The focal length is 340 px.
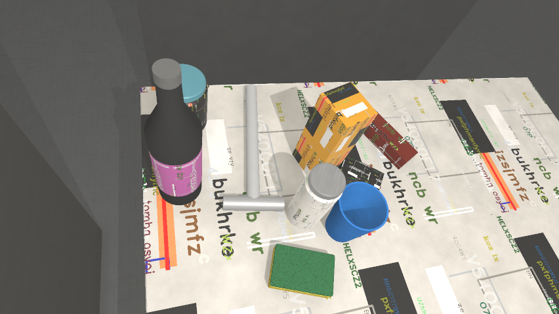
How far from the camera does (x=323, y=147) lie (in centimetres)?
59.1

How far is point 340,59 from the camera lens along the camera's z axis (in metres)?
1.279

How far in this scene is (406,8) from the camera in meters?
1.126

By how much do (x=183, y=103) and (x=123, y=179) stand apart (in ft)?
4.150

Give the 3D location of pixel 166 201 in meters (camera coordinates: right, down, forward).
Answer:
(-0.201, 0.079, 0.599)

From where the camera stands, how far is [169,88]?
0.370m

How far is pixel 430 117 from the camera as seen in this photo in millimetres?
839

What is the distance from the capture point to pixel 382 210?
22.28 inches

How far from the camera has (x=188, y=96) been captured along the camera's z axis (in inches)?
22.53

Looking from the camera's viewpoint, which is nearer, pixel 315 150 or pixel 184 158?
pixel 184 158

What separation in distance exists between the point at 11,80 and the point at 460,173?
1980 millimetres

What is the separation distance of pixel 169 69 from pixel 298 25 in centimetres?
82.5

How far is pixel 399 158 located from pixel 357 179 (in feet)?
0.399

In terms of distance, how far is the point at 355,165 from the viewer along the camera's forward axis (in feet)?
2.242

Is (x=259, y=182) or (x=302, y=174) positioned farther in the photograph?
(x=302, y=174)

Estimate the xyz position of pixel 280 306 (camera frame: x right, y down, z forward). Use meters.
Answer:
(0.002, 0.245, 0.550)

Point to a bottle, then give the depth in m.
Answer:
(174, 137), 0.430 m

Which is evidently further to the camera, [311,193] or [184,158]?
[311,193]

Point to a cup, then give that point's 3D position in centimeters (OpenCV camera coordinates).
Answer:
(358, 211), at (14.7, 10.2, 62.5)

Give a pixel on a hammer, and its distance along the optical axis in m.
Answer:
[252,166], 0.639 m

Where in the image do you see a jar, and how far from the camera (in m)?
(316,195), 0.505 m
